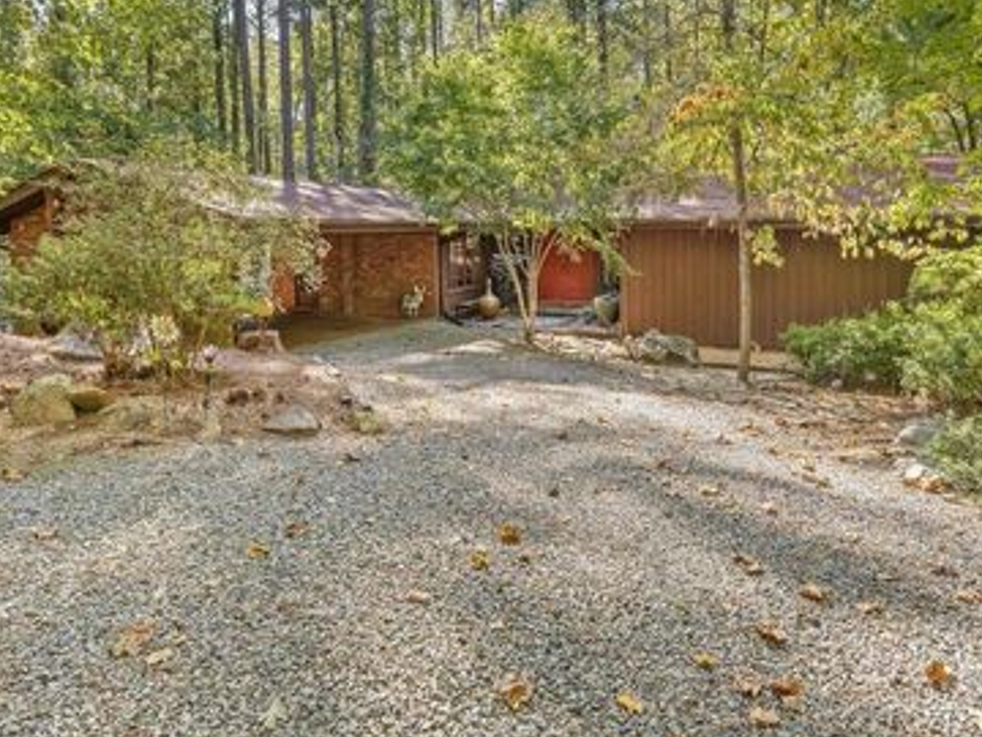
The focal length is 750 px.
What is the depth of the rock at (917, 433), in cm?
606.6
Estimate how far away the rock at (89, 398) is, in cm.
535.9
